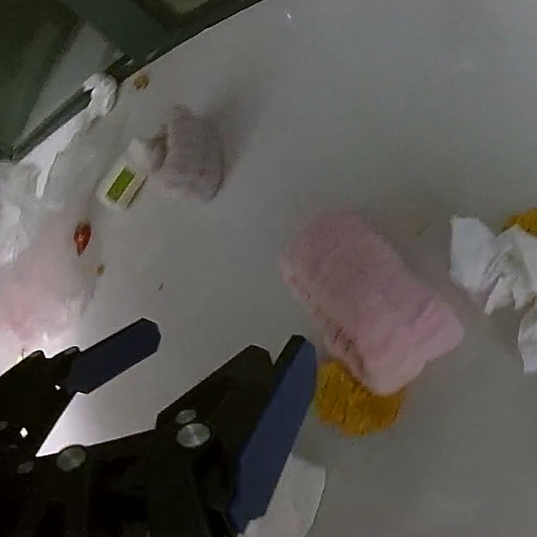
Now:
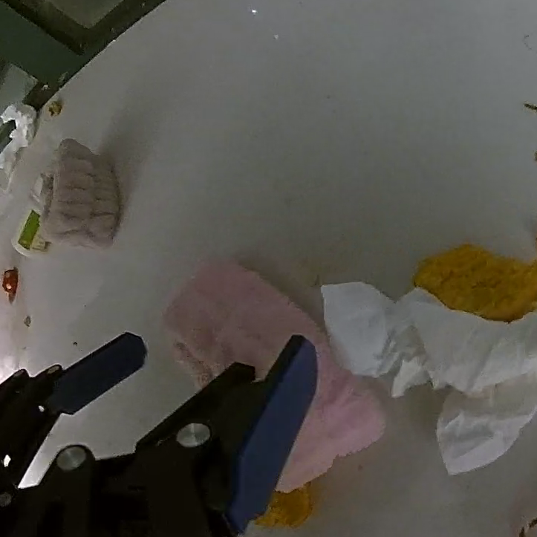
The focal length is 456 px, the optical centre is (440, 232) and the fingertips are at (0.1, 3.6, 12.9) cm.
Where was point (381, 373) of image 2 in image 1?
[482, 287]
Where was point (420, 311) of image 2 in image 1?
[518, 239]
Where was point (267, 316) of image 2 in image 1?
[373, 258]
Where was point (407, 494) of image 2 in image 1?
[482, 393]
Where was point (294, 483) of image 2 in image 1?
[392, 388]
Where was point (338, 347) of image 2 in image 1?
[451, 261]
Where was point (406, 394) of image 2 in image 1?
[493, 312]
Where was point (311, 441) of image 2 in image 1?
[401, 352]
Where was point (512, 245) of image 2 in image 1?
out of view
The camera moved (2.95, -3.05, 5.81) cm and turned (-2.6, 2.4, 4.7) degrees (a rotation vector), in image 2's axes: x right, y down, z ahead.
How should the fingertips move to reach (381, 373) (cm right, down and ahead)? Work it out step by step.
Match in image 1: (482, 287)
Lens distortion: small
With the camera's turn undone = (482, 287) rotated by (2.6, -2.4, -4.7) degrees = (466, 263)
Parallax in y = 263 - 373 = -110 px
Pixels from centre = 263 - 232 = 31 px
Depth = (focal length · move down - pixels from centre · move ahead) / parallax = (456 · (-3.05) - 31 · 5.81) / (-110) = (-1390.8 - 180.11) / (-110) = -1570.91 / (-110) = 14.3 cm
Right of the camera ≈ -1.9 cm
Down from the camera ≈ 4.6 cm
Offset = (right, down, depth) - fingertips = (-1.9, 4.6, 14.3) - (0.1, 3.6, 12.9) = (-2.0, 1.0, 1.4) cm
Between the fingers? maybe
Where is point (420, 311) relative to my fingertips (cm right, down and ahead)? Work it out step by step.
Match in image 1: (518, 239)
Lens distortion: small
With the camera's turn undone = (518, 239) rotated by (2.6, -2.4, -4.7) degrees = (498, 213)
Parallax in y = 213 - 311 = -98 px
Pixels from centre = 213 - 232 = -19 px
Depth = (focal length · move down - pixels from centre · move ahead) / parallax = (456 · (-3.05) - (-19) · 5.81) / (-98) = (-1390.8 - (-110.39)) / (-98) = -1280.41 / (-98) = 13.1 cm
Right of the camera = (x - centre x) · depth / focal length = (420 - 440) · 13.1 / 456 = -0.6 cm
Down from the camera = (y - centre y) · depth / focal length = (311 - 232) · 13.1 / 456 = 2.3 cm
Offset = (right, down, depth) - fingertips = (-0.6, 2.3, 13.1) - (0.1, 3.6, 12.9) = (-0.7, -1.3, 0.2) cm
Between the fingers? maybe
